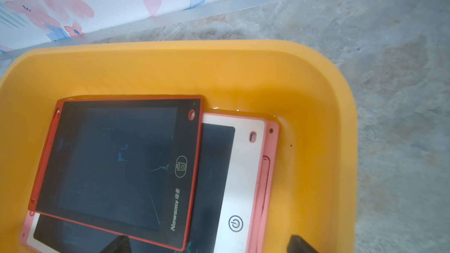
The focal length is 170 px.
- Picture this frame reflected across its horizontal center line. On which side of the red-framed tablet at (115, 165), left or right, does the pink-and-white tablet at (240, 180) land?
- Right
- If someone named the wrong side of the red-framed tablet at (115, 165) for the pink-and-white tablet at (240, 180) from the camera's view, which side would the error say: left or right?
- Left
